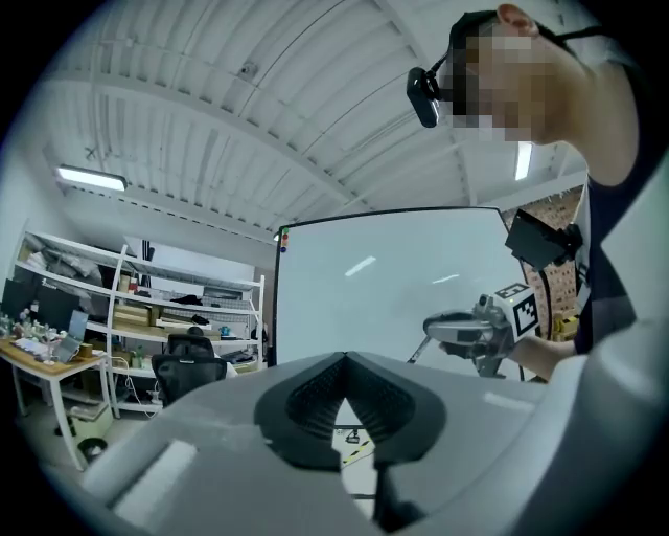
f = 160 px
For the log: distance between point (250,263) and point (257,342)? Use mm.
1642
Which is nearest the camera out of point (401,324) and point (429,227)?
point (401,324)
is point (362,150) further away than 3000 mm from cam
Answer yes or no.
No.
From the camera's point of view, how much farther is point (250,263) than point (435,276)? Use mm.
2350
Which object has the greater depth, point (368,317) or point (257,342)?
point (257,342)
